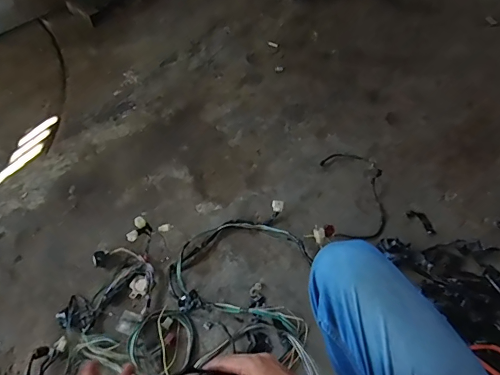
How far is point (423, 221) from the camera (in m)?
0.936
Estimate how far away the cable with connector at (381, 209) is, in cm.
95.4
